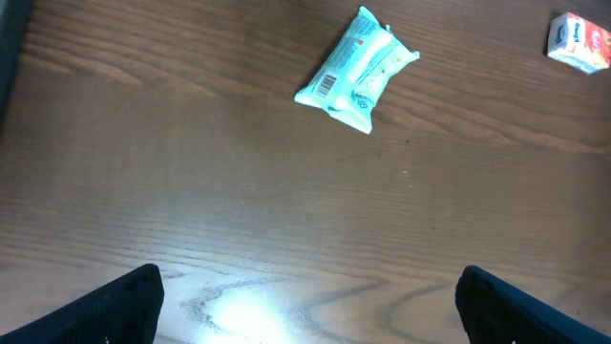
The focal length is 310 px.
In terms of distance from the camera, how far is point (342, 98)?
1.015ft

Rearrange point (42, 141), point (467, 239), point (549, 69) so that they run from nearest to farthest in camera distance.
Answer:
point (42, 141) < point (467, 239) < point (549, 69)

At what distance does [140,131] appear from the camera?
0.30m

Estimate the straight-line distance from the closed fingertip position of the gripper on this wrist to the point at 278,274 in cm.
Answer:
24.8

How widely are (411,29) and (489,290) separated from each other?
1.174 feet

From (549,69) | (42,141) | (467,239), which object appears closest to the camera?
(42,141)

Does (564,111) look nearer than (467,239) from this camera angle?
No

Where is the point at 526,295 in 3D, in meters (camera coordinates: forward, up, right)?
(0.072, -0.029, 0.051)

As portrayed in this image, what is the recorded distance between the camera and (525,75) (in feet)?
1.31

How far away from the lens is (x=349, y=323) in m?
0.35

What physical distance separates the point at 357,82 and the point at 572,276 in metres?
0.39

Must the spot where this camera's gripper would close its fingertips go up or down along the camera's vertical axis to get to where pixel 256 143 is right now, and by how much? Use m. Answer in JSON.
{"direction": "up", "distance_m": 0.064}

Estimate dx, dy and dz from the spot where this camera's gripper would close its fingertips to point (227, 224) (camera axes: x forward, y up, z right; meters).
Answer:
(0.224, -0.019, -0.082)

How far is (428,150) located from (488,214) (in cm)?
11.5

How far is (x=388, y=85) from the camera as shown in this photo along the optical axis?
0.36 m

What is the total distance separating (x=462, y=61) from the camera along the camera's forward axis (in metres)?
0.38

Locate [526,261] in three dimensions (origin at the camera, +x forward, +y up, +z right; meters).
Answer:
(0.397, -0.114, 0.283)

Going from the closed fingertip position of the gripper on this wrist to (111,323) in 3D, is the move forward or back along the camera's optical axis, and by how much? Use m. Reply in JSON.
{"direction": "back", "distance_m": 0.019}

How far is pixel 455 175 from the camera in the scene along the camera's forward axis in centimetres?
37.7

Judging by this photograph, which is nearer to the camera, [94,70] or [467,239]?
[94,70]

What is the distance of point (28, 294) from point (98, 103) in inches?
7.37

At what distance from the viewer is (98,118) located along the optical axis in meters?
0.29

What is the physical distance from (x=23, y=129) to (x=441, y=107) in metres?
0.43

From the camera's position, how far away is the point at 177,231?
30.9 cm

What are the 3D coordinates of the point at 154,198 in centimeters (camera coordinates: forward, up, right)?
(30.5, -2.5, -15.2)

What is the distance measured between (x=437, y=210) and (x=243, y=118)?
249mm

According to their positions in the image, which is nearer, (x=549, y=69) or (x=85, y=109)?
(x=85, y=109)
